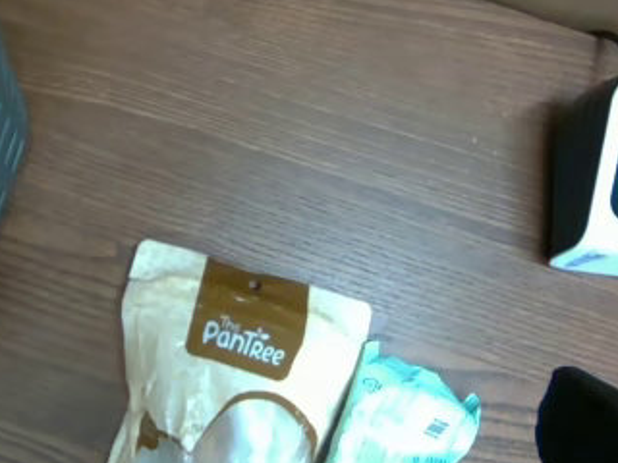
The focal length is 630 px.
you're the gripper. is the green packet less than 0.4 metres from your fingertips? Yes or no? yes
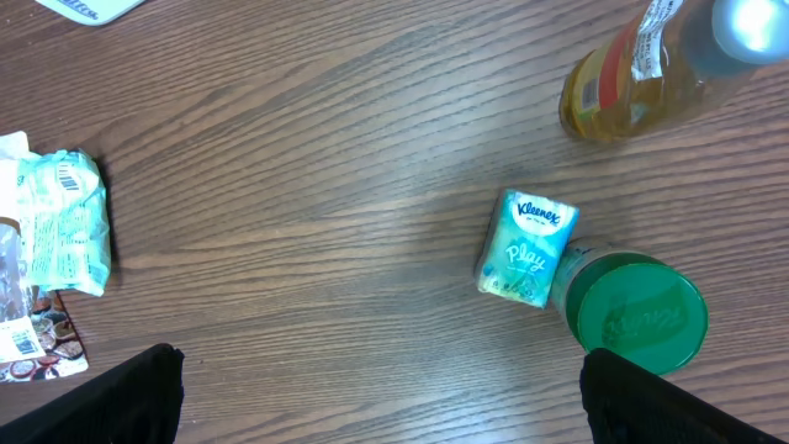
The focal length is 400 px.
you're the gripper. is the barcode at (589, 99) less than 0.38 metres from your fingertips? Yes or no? yes
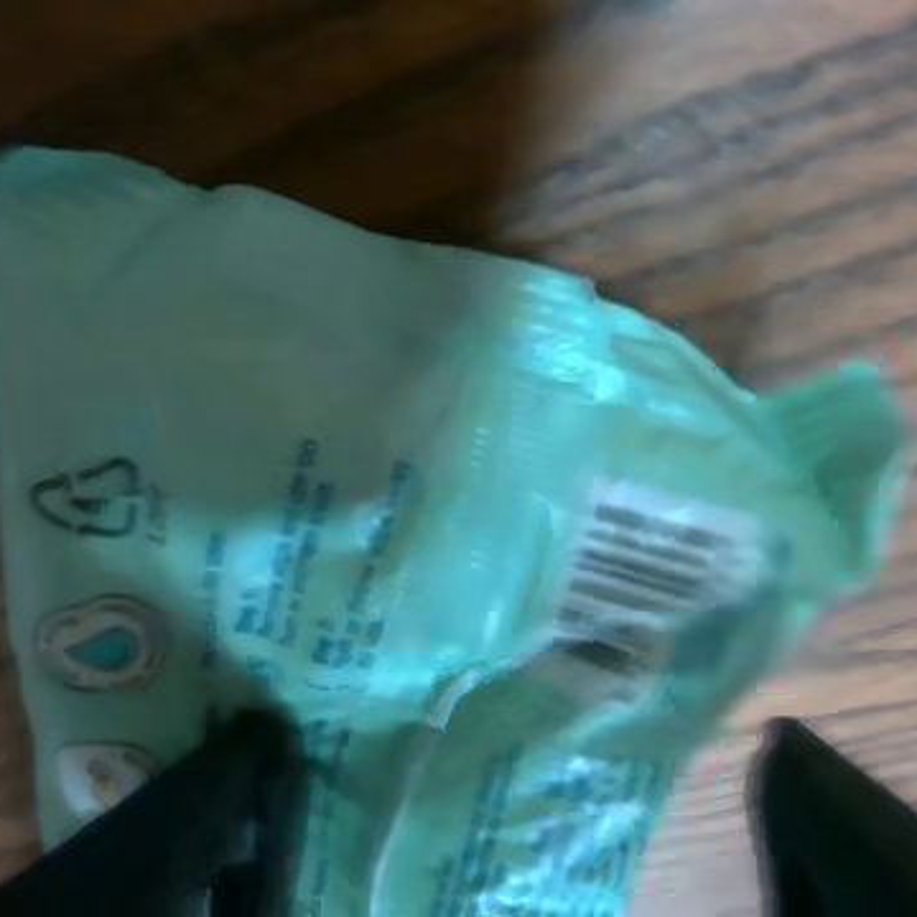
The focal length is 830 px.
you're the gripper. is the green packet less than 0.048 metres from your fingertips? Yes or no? yes
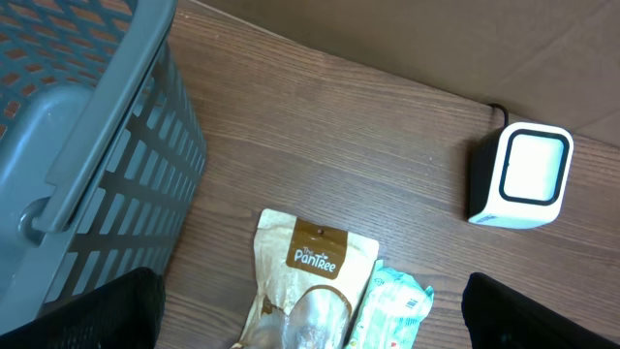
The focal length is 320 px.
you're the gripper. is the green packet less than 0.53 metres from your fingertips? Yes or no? yes
